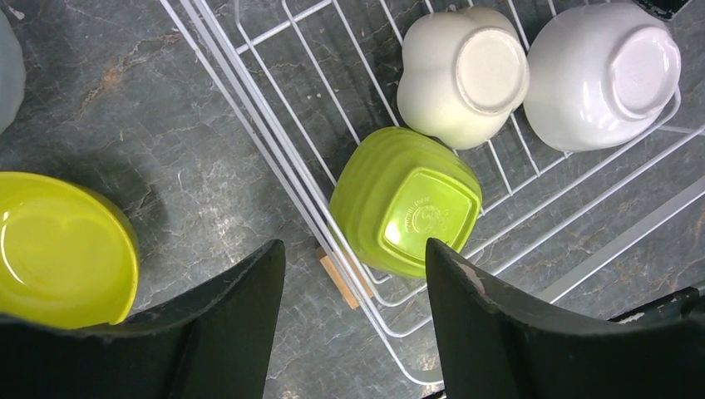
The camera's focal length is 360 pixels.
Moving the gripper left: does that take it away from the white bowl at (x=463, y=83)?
Yes
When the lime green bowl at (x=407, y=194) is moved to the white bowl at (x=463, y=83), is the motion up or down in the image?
Up
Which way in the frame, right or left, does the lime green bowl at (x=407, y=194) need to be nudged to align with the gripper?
Left
